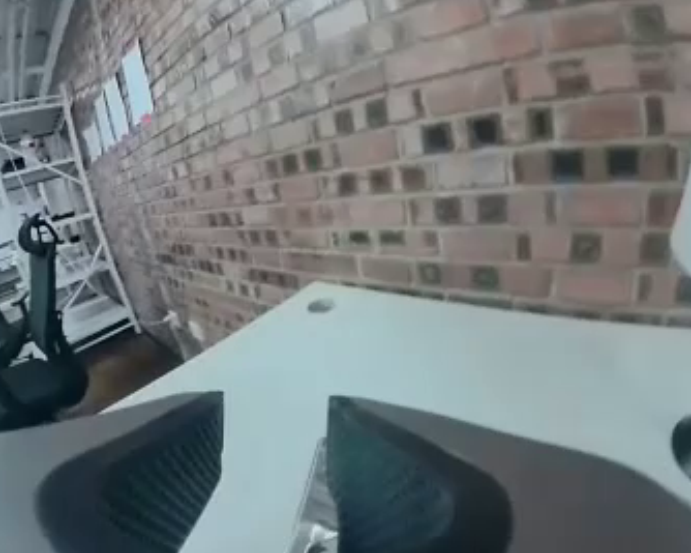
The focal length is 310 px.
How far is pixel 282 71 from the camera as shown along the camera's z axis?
21.32 inches

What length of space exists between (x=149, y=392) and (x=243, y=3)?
80.0 centimetres

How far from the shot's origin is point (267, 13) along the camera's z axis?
493mm

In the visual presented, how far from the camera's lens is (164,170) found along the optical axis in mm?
957

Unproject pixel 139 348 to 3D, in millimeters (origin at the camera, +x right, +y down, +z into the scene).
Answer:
(-1425, 557, 1898)

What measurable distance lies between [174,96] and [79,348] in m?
2.238

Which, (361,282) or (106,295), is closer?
(361,282)

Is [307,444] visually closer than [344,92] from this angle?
Yes

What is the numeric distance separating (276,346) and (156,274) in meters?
1.225

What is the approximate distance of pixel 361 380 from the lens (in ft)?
1.370

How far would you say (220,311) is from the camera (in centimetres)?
110.1

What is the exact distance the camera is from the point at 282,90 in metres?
0.562

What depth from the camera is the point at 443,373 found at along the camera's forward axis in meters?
0.405

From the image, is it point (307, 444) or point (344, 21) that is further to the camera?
point (344, 21)

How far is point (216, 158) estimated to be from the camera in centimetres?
76.6

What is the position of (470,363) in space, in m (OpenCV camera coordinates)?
(0.166, 0.116, 0.411)

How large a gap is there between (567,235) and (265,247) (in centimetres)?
65.3

